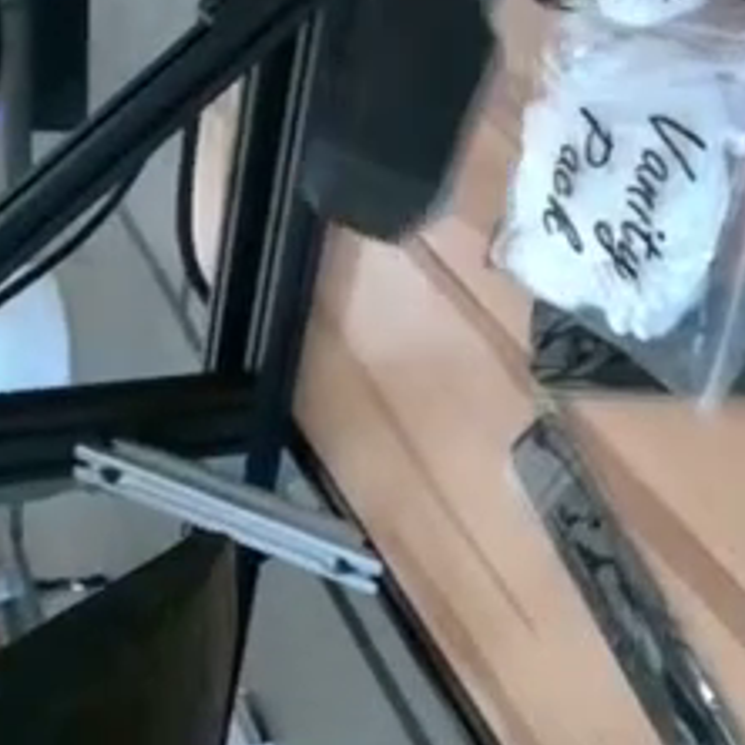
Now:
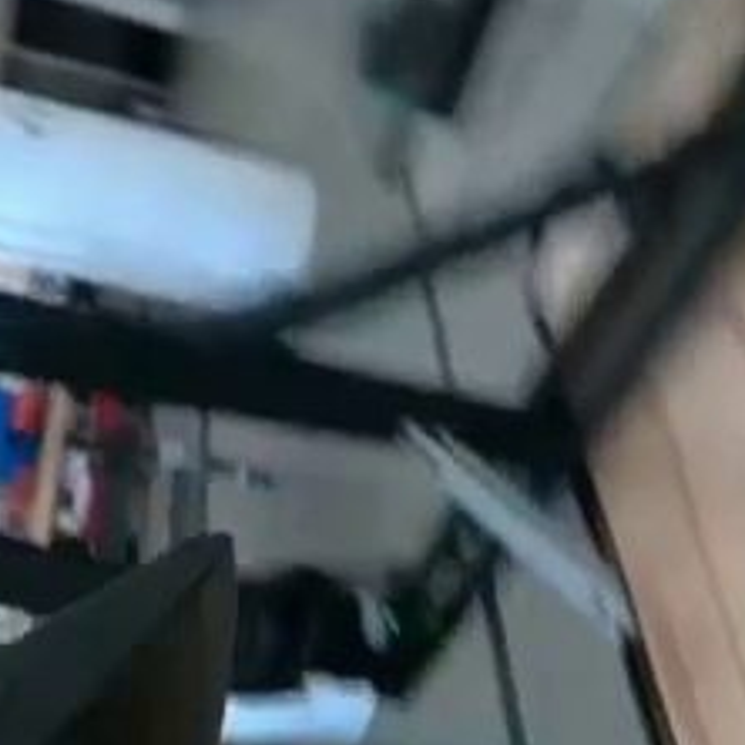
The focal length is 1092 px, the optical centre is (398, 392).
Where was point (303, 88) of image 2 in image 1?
hidden
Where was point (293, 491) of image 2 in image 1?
hidden
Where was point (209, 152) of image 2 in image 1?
out of view
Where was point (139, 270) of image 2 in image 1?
out of view
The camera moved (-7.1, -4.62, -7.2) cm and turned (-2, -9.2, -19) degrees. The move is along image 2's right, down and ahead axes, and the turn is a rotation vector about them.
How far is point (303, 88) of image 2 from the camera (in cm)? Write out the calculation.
In image 1: hidden, so can't triangulate
Estimated depth ≈ 471.6 cm
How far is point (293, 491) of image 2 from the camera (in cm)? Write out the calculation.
In image 1: hidden, so can't triangulate
Estimated depth ≈ 396.2 cm
